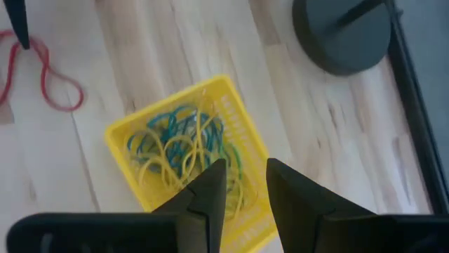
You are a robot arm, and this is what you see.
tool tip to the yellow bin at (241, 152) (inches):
5.2
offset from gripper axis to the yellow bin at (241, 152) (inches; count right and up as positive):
(0.2, -2.1)
